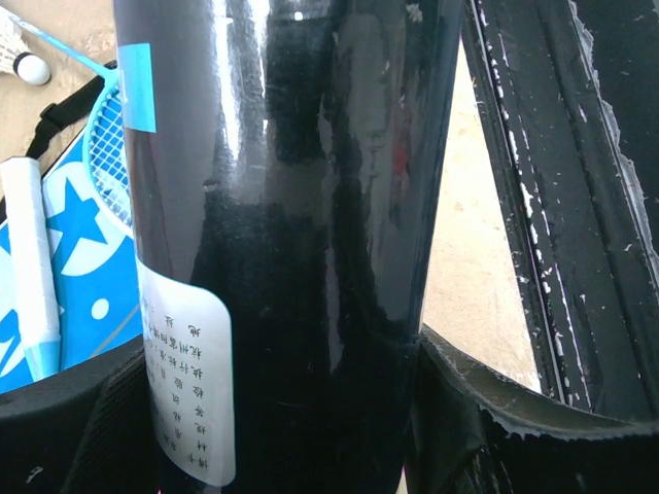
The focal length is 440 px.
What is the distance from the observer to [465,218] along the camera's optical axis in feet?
0.999

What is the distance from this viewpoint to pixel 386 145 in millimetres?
69

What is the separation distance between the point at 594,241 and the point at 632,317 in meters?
0.050

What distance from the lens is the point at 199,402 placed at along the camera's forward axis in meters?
0.081

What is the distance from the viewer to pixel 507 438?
7.2 cm

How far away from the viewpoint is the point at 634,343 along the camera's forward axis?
255 millimetres

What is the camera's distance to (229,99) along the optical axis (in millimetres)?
63

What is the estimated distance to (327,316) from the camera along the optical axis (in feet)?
0.244

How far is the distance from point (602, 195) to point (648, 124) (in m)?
0.056

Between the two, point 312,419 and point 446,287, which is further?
point 446,287

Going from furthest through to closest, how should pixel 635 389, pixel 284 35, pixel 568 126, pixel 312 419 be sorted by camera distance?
pixel 568 126
pixel 635 389
pixel 312 419
pixel 284 35

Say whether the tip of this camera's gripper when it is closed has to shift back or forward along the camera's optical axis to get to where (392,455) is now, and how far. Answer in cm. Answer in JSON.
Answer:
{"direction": "back", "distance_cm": 5.1}

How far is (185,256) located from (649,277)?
0.942 ft

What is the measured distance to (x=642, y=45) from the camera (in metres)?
0.305

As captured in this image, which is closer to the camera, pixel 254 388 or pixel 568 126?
pixel 254 388

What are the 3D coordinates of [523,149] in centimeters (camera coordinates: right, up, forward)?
(13.4, 6.7, 30.7)

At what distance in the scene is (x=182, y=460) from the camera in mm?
88

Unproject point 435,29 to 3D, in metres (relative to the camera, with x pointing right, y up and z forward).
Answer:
(0.016, 0.033, 0.067)

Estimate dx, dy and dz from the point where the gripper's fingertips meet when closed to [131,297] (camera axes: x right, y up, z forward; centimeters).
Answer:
(-14.0, -1.2, 18.2)

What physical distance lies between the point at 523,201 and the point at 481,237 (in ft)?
0.121

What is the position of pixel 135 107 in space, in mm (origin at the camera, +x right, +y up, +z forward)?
(-31, 22, 71)

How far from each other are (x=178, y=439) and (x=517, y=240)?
25.9cm

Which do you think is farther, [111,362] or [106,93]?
[106,93]

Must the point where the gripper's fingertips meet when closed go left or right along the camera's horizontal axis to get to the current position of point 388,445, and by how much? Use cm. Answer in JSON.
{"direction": "right", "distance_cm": 2.3}

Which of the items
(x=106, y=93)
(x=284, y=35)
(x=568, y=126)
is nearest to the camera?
(x=284, y=35)

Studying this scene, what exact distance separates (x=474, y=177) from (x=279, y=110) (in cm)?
27.4

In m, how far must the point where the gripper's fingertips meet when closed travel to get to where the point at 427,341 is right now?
0.046
